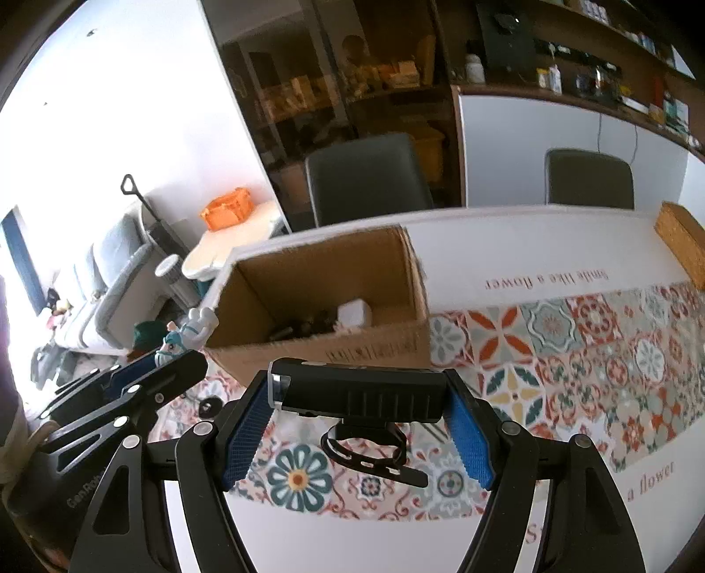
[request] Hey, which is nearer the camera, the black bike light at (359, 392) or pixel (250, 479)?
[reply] It's the black bike light at (359, 392).
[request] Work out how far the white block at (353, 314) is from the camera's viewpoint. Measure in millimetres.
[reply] Somewhere near 385 mm.
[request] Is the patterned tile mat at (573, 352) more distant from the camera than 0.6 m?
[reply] No.
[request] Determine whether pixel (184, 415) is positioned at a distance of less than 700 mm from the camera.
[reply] Yes.
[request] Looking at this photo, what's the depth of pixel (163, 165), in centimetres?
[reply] It's about 131.5 cm away.
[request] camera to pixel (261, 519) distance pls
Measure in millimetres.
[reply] The depth is 249 mm.
